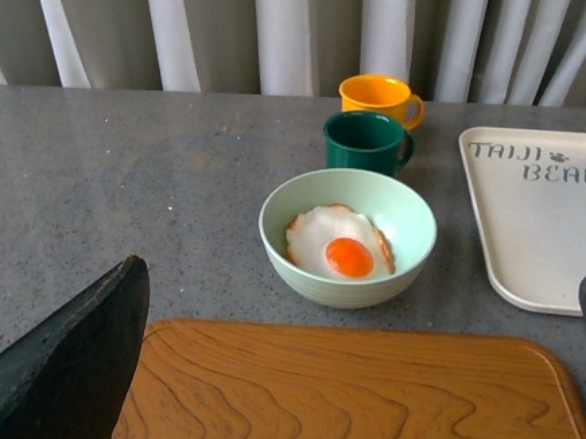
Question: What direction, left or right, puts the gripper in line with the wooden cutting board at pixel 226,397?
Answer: Left.

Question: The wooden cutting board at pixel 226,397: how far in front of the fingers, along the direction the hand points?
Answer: About 12.7 cm.

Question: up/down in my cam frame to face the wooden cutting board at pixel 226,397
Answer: Shift down.

